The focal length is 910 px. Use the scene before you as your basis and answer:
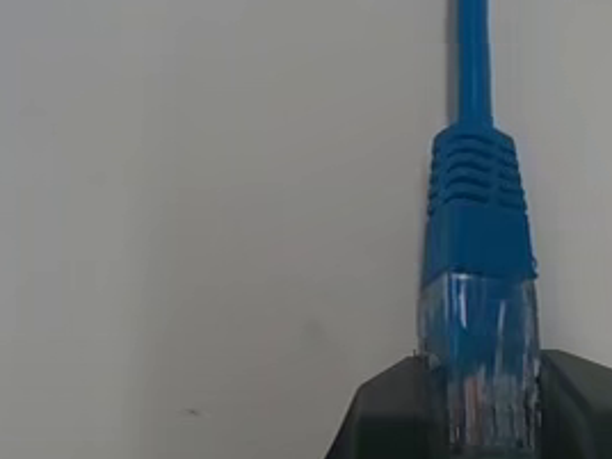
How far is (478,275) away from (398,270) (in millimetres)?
20

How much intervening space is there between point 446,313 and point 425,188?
0.095ft

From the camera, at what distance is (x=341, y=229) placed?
12.0cm

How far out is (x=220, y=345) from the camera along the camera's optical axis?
11.5 centimetres

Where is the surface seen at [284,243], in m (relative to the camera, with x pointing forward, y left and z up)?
(0.121, 0.003, -0.002)

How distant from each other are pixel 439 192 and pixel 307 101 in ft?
0.109

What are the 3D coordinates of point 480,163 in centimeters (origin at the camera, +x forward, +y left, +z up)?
(10.6, -2.1, 0.8)

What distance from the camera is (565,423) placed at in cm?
7.6

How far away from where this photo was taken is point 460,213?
102mm

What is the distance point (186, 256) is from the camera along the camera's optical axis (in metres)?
0.123

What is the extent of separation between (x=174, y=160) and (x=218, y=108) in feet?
0.034

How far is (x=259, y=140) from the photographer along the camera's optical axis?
0.130 m

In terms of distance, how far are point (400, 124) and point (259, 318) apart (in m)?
0.034

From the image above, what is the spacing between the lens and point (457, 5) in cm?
13.1

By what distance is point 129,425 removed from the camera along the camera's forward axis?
4.38 inches

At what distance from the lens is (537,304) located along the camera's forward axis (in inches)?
3.80

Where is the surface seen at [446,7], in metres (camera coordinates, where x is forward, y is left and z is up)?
(0.134, -0.021, 0.032)
